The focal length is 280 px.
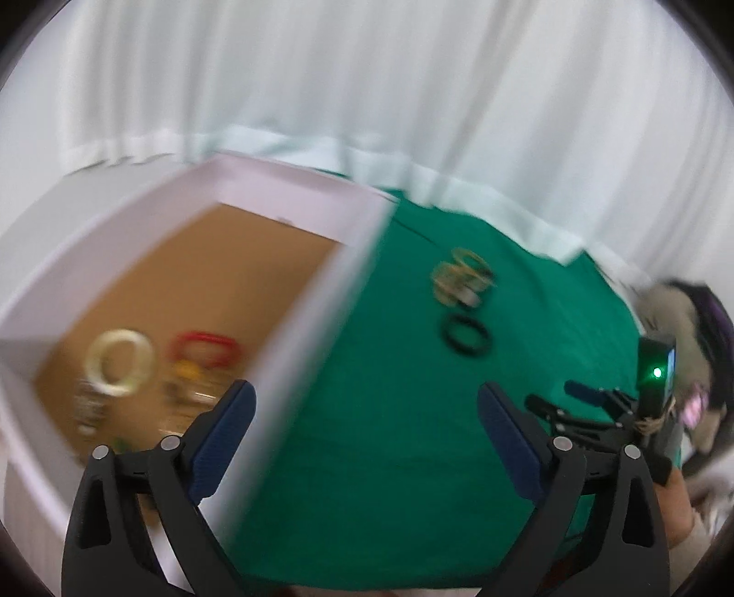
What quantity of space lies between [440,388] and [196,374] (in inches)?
10.09

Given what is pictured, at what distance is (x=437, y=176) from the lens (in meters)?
0.564

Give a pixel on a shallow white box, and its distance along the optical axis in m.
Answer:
(316, 295), 0.213 m

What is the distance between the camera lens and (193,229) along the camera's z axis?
37.6 cm

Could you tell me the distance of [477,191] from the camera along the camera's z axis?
1.952ft

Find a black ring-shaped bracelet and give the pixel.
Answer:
(466, 335)

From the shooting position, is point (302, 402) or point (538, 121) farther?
point (538, 121)

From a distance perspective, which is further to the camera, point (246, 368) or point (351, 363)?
point (351, 363)

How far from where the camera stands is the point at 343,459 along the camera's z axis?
0.708ft

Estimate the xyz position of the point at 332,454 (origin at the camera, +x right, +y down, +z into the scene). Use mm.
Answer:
(-26, 129, 217)

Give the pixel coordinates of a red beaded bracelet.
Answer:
(204, 349)

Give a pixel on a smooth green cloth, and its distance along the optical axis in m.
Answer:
(389, 413), 0.261 m

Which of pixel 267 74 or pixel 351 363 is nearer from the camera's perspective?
pixel 351 363

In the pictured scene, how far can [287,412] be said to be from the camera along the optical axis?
9.20 inches

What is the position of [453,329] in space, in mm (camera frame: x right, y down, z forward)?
(121, 34, 364)

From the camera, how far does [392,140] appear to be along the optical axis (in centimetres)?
54.3

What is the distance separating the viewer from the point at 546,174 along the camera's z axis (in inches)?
19.68

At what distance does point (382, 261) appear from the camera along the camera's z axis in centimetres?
42.9

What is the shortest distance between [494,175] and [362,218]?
39.5cm

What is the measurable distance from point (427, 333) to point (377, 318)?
0.066 m

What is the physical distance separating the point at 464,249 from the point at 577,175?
0.367m
